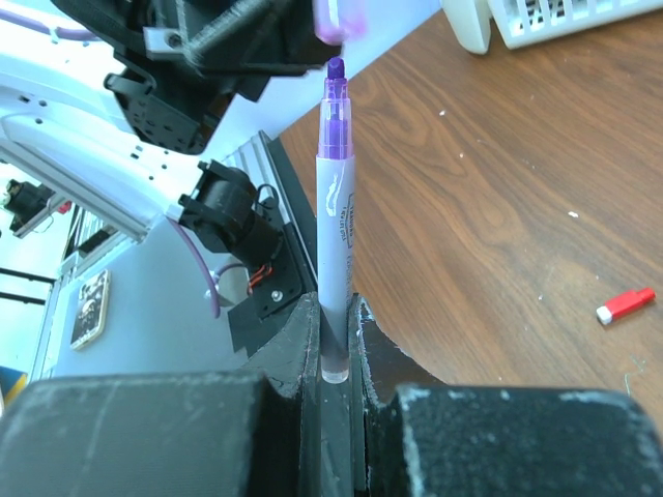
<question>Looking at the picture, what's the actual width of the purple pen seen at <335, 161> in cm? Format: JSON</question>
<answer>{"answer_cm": 1.1}</answer>
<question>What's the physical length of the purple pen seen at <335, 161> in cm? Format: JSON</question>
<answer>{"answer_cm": 9.4}</answer>
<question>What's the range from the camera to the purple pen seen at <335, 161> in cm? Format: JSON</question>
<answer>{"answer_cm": 11.2}</answer>
